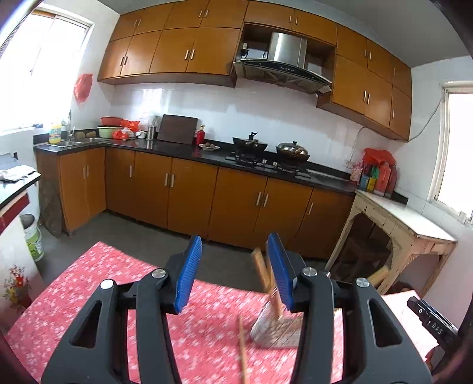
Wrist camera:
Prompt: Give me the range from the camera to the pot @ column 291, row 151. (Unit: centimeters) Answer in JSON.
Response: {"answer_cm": 146.6}

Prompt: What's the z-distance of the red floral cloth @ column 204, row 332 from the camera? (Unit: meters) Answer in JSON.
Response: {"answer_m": 0.287}

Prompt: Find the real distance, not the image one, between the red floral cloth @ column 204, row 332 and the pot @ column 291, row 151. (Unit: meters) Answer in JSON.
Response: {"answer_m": 1.440}

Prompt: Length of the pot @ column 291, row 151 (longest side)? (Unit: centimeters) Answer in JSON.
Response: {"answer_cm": 28.2}

